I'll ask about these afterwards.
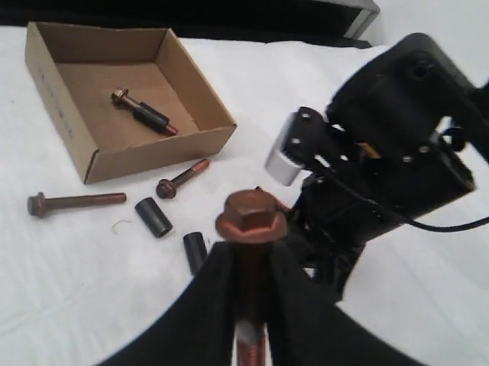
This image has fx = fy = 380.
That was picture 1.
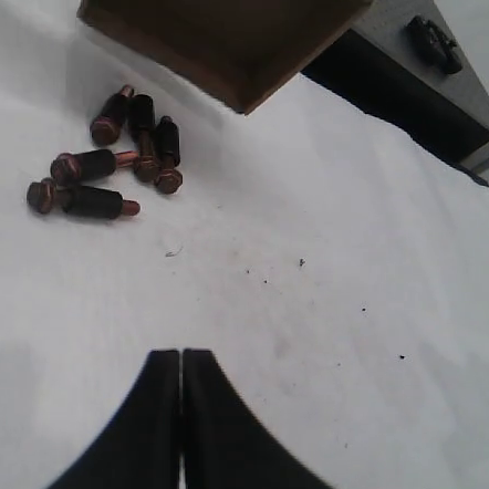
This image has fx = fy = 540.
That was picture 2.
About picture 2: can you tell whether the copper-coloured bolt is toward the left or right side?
left
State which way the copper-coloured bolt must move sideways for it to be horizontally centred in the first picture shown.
right
